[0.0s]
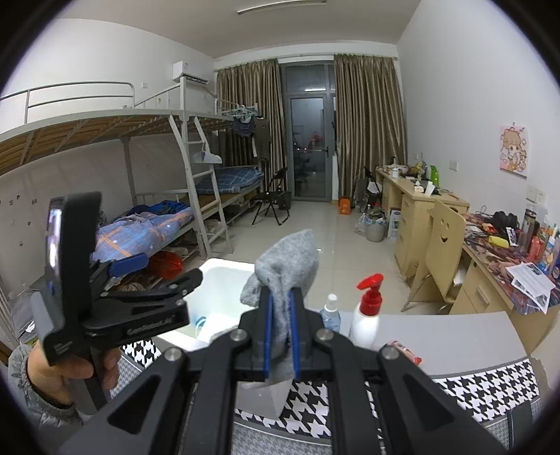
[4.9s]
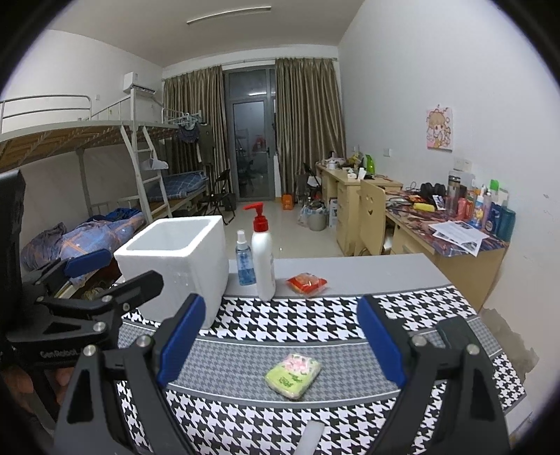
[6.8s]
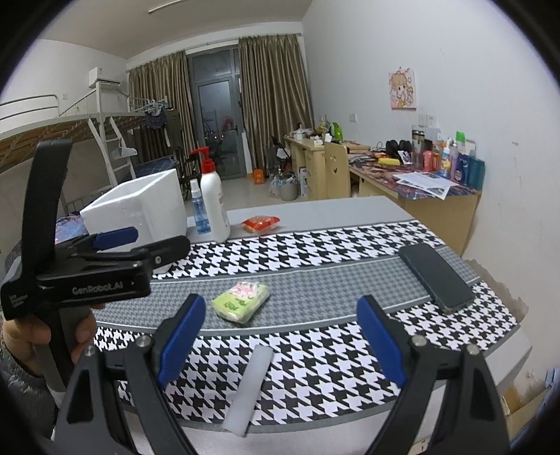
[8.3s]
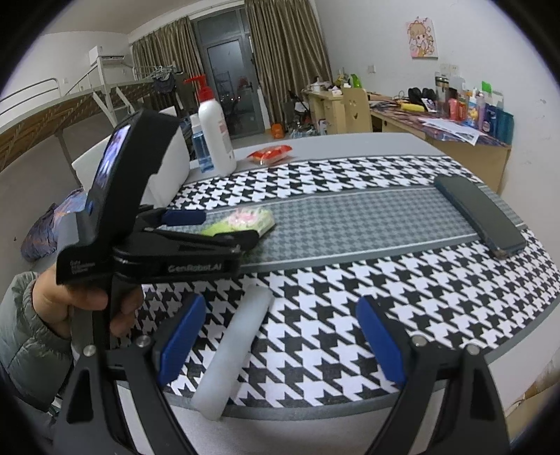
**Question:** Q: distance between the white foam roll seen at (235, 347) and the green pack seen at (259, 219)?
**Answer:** roughly 0.4 feet

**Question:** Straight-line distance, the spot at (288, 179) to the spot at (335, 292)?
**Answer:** 0.7 feet or so.

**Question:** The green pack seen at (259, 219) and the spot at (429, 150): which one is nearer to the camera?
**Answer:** The nearer one is the green pack seen at (259, 219).

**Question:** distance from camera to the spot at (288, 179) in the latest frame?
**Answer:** Roughly 1.1 feet from the viewpoint.

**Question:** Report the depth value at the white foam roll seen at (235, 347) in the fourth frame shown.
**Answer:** Depth: 0.4 feet.

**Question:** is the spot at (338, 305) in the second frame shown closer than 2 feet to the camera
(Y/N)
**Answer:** Y.

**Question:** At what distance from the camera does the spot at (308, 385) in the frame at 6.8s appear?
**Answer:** Depth: 0.6 feet.

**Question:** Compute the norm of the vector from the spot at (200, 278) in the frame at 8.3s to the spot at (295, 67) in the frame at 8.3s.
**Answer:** Somewhere around 12.8 feet.

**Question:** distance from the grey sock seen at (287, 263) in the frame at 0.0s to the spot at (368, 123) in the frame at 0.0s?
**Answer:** roughly 12.3 feet

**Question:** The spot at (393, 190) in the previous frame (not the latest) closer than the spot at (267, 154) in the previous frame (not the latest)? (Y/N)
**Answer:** Y.

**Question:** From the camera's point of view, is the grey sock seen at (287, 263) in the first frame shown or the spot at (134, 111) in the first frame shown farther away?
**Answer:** The spot at (134, 111) in the first frame shown.

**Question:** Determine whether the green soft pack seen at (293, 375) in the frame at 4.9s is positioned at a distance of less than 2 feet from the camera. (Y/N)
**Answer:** Y.

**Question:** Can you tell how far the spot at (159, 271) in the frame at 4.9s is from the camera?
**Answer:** 1.0 feet, roughly.

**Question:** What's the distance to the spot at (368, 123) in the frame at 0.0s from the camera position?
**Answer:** The camera is 9.8 feet from the spot at (368, 123) in the frame at 0.0s.

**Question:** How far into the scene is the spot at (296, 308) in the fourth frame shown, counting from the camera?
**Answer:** 0.5 feet or so.

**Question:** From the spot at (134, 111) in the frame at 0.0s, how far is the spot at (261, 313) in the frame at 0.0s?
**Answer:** I'd say 5.5 feet.

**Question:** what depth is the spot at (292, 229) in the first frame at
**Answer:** It's 9.2 feet away.

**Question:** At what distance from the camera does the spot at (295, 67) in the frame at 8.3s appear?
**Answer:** 9.0 feet or so.

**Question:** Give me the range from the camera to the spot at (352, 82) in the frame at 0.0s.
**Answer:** It's roughly 8.9 feet from the lens.

